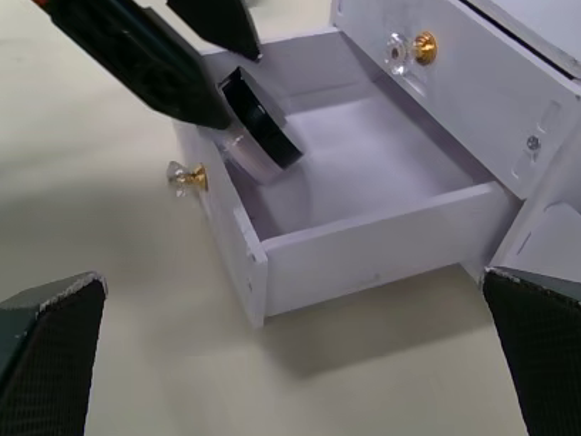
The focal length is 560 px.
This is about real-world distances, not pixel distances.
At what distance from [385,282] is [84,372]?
18.8 cm

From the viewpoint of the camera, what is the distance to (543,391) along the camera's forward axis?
87mm

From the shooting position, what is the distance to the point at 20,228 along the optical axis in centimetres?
27.4

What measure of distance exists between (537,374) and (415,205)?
140 millimetres

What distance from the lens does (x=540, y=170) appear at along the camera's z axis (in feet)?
0.702

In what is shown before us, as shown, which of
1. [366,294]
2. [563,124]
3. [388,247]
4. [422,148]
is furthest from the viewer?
[422,148]

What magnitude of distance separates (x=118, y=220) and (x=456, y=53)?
0.177m

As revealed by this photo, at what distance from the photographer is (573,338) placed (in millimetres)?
79

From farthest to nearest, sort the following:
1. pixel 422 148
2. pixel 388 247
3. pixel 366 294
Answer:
pixel 422 148, pixel 366 294, pixel 388 247

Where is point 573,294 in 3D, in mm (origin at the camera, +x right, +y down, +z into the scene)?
(39, 11, 80)

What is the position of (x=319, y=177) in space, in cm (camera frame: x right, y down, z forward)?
(1.5, -2.1, 29.6)

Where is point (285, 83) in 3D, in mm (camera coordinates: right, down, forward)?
(-3, -77, 325)

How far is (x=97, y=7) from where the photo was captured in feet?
0.644

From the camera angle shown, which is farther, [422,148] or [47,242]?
[422,148]

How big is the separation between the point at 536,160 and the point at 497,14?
0.057 m

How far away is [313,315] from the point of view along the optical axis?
0.256m

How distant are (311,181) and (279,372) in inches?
4.09

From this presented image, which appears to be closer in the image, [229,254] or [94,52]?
[94,52]

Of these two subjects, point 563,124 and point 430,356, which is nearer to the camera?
point 563,124

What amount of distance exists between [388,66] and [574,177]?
0.100 metres

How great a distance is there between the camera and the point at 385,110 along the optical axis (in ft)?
1.106

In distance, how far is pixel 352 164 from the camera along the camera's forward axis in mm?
305

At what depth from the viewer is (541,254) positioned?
9.41 inches
